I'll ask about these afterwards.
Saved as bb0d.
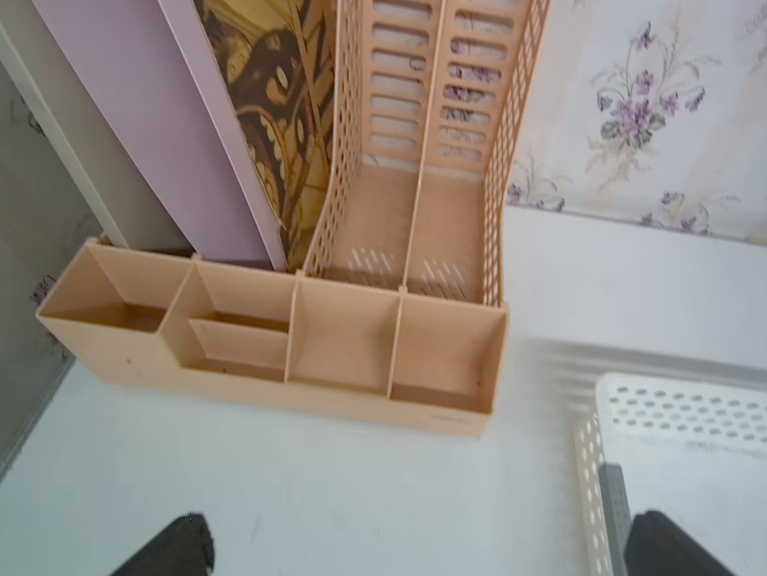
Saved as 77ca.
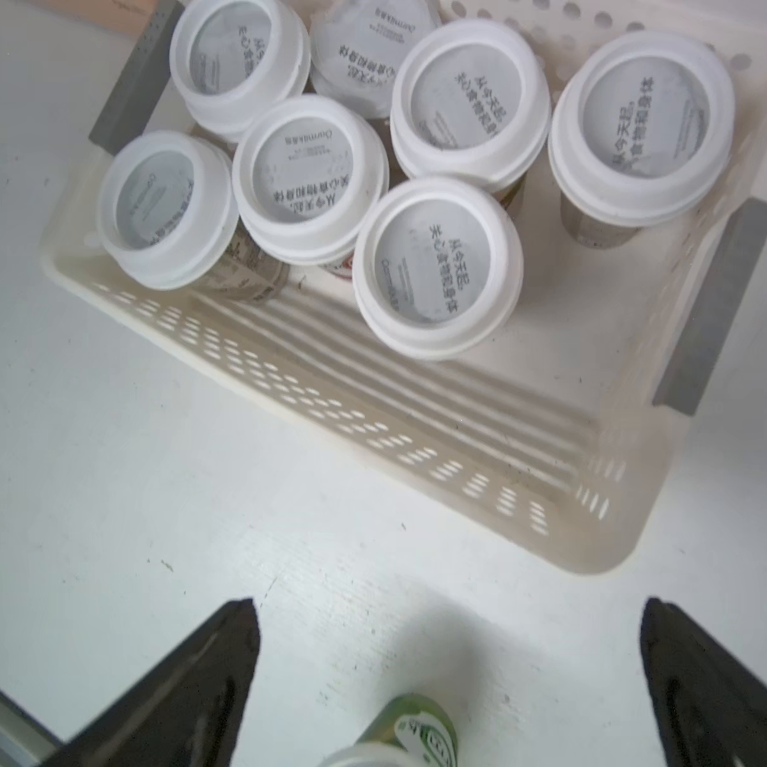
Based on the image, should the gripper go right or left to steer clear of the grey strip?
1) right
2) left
2)
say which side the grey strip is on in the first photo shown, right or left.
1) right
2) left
1)
